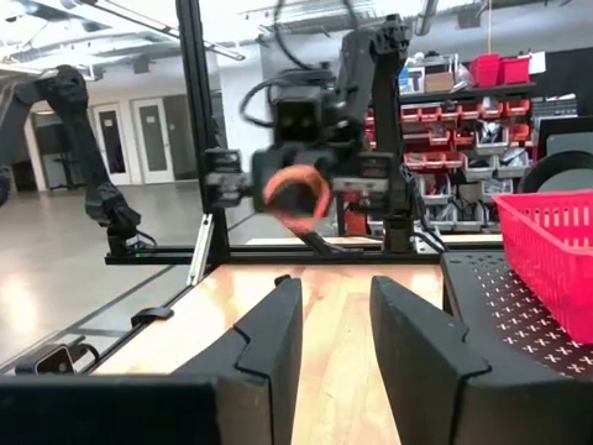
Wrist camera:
[request] Can you tell how far the spot at pixel (66,329) is from the camera? Use a full sentence.
[reply] In this image, the depth of the spot at pixel (66,329) is roughly 2.47 metres.
[request] i need the depth for the spot at pixel (281,345)
Use a full sentence.
[reply] Judging by eye, the spot at pixel (281,345) is 0.07 metres from the camera.
[request] Estimate how far from the lens the spot at pixel (151,246) is. Use a full sentence.
[reply] From the viewpoint of this photo, the spot at pixel (151,246) is 0.91 metres away.
[request] what is distance of the spot at pixel (26,323) to the camera
Use a full sentence.
[reply] The depth of the spot at pixel (26,323) is 2.60 metres.
[request] What's the distance from my viewpoint to the spot at pixel (17,278)? Use a full sentence.
[reply] The spot at pixel (17,278) is at a depth of 3.47 metres.
[request] what is distance of the spot at pixel (116,82) to the camera
Use a full sentence.
[reply] The estimated depth of the spot at pixel (116,82) from the camera is 5.06 metres.
